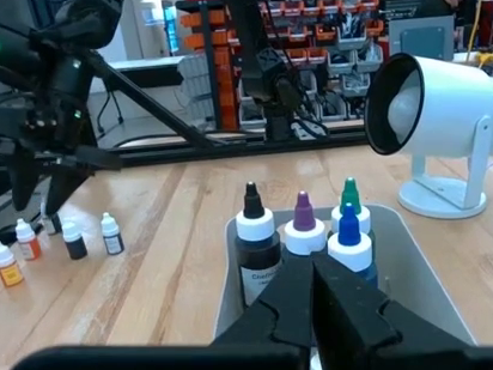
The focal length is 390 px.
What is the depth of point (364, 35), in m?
2.050
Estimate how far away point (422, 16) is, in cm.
216.0
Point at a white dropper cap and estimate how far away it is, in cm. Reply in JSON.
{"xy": [24, 232], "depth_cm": 43.5}
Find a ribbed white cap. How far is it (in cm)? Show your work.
Pixel: (255, 229)
Edges: (237, 227), (274, 223)
Size in the image = sqrt((274 - 237)^2 + (227 - 223)^2) = 37 px
True size ≈ 2.7 cm
Distance from the camera = focal length * true size / size in the image = 390 * 2.7 / 37 = 28.5 cm
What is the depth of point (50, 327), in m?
0.339
